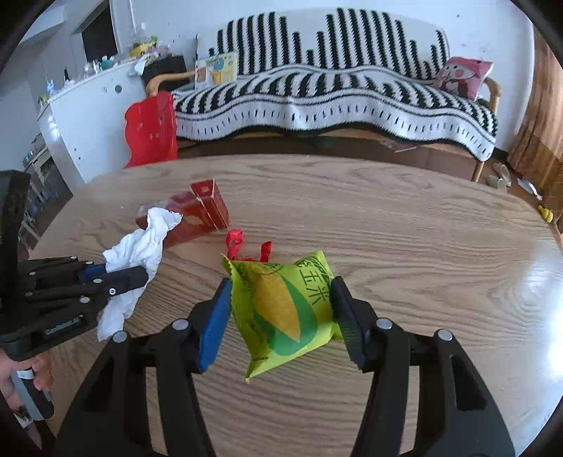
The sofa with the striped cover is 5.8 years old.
**Question:** From where this photo was taken, how far away is the tissue located at (141, 246), in centimetres?
**Answer:** Roughly 14.8cm from the viewpoint.

**Question:** I need to know if the point at (144, 280) is closer than 10cm to the camera.
**Answer:** No

**Question:** Please report the distance between the lens and the point at (115, 336). Answer in centimetres.
**Answer:** Approximately 6.1cm.

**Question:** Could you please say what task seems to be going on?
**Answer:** Picking up items from a table

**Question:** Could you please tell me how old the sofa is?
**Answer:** 5.8 years

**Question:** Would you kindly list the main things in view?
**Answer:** Table, green packet, crumpled white item, red box, striped sofa, cushion, grippers

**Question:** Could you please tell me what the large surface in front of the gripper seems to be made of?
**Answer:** Wood, or a wood-look material

